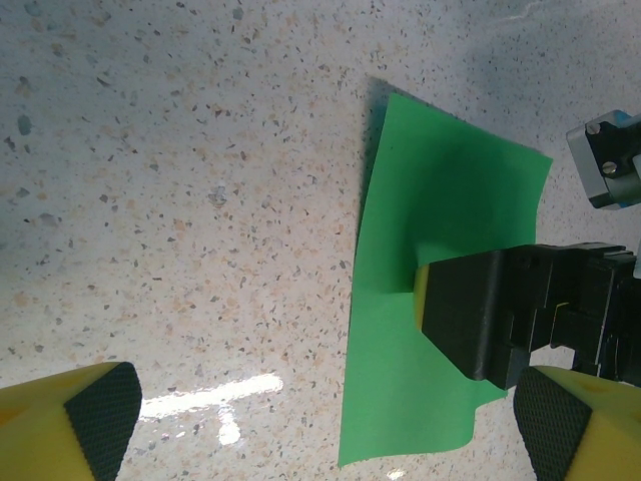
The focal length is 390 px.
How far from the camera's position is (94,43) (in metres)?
0.12

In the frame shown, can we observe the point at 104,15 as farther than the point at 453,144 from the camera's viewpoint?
No

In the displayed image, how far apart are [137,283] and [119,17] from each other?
8.9 cm

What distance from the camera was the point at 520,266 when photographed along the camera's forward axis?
6.45 inches

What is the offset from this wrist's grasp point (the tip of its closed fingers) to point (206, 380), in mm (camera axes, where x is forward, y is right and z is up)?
(65, -48, -23)

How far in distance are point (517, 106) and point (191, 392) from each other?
11.09 inches

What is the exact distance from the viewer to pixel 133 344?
140 millimetres

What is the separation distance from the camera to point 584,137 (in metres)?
0.18

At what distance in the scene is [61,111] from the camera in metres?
0.12

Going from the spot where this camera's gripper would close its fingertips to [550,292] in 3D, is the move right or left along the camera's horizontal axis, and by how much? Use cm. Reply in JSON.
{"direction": "right", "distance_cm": 9.1}

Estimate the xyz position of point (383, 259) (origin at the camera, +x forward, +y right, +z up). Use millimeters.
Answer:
(214, 34, -10)

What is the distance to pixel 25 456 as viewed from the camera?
0.06m

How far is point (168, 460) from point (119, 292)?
0.234 feet

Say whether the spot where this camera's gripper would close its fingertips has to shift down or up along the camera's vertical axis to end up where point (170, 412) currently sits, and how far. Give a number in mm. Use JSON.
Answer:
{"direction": "down", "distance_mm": 33}

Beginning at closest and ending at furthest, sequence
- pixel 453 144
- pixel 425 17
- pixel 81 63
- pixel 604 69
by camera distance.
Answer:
1. pixel 81 63
2. pixel 425 17
3. pixel 453 144
4. pixel 604 69

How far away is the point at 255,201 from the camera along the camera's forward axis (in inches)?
6.44

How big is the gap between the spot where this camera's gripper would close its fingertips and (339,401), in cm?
12.3

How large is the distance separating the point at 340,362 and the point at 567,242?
280 mm

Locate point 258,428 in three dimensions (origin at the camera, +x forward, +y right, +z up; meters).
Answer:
(0.176, -0.028, -0.085)

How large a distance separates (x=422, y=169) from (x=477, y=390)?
0.576 feet

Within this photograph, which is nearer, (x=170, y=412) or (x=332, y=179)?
(x=170, y=412)

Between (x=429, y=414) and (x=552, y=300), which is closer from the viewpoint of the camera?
(x=552, y=300)

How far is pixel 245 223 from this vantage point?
0.16 m

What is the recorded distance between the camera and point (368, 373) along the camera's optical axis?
21.6cm

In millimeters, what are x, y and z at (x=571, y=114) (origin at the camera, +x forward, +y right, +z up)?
(339, 221, 110)

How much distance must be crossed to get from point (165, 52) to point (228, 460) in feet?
0.54

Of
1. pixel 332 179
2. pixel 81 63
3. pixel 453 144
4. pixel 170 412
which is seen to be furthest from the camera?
pixel 453 144
